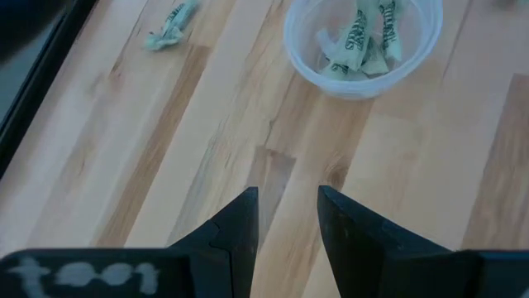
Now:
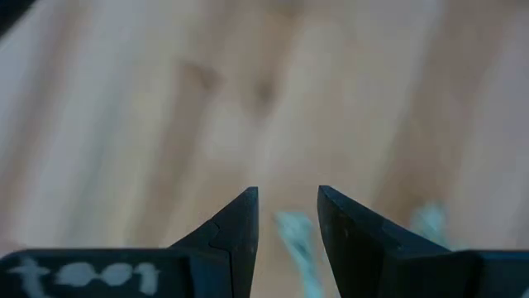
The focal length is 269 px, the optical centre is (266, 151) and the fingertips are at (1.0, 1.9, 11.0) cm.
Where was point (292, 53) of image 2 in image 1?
[359, 147]
